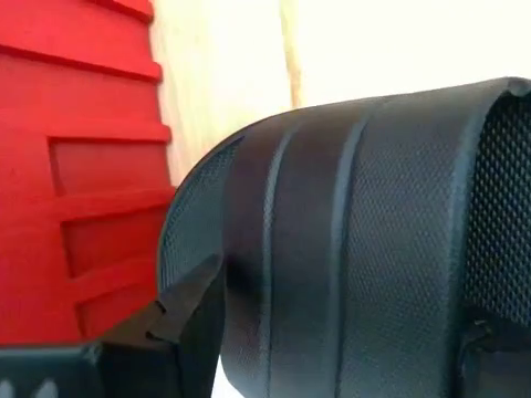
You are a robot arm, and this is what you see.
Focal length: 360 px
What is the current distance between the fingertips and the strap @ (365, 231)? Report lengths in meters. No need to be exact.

0.04 m

